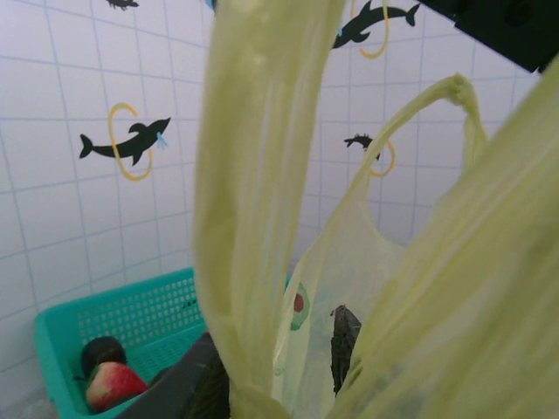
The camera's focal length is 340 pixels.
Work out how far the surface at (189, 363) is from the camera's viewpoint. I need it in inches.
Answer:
2.6
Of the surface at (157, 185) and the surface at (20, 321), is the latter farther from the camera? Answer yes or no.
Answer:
No
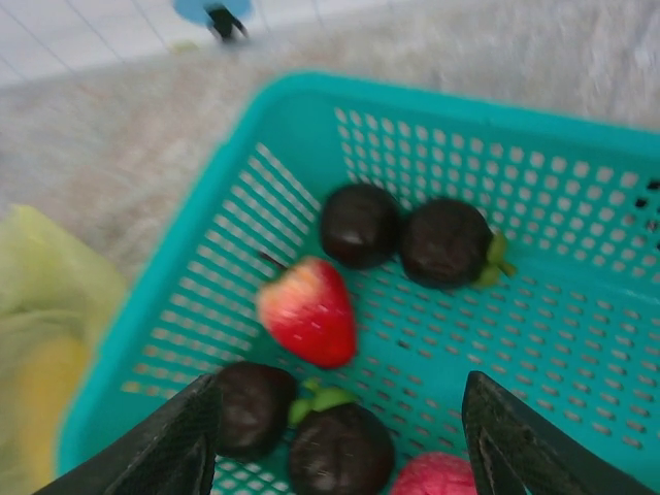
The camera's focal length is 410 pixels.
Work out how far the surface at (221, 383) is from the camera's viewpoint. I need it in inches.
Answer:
9.7
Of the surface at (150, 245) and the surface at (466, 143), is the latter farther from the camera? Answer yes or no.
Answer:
No
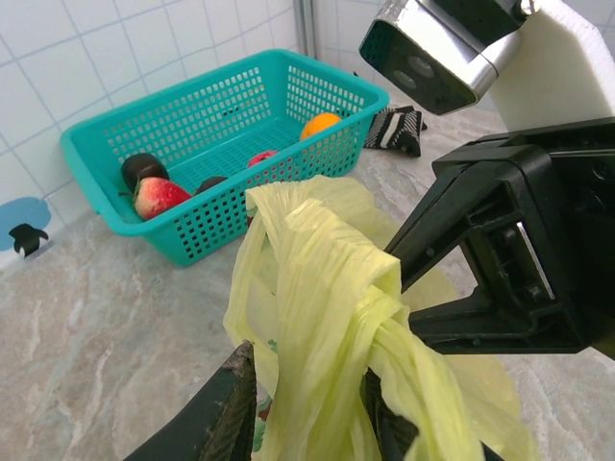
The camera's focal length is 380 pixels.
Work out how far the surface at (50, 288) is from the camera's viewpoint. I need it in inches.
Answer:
17.2
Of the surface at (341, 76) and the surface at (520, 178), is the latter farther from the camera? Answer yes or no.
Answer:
No
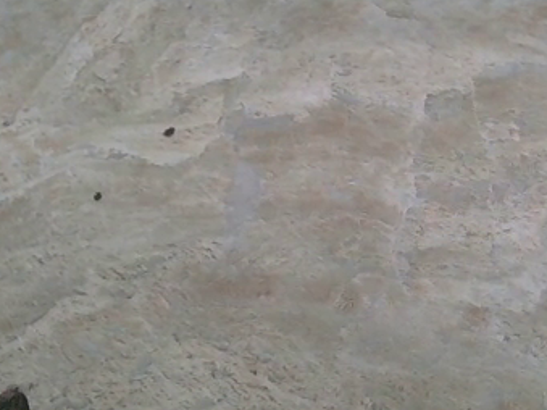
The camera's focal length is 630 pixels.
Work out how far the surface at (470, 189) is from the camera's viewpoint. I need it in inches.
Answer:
7.7
